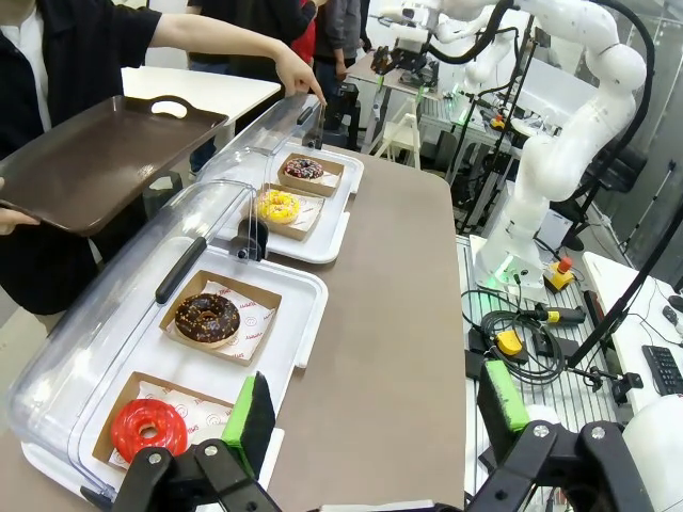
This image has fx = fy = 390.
> How far away from the viewer does the red donut located at <151, 428> sit in m?
0.383
> Distance of point <272, 367> from the lens in m?
0.510
> With point <473, 398> as zero, what's the depth of point <645, 206> in m?
1.971
> camera to point <302, 431> distance pls
Report lengths in m.
0.455
> Are the camera and point <584, 461> less than 0.04 m apart? Return a boolean.
False
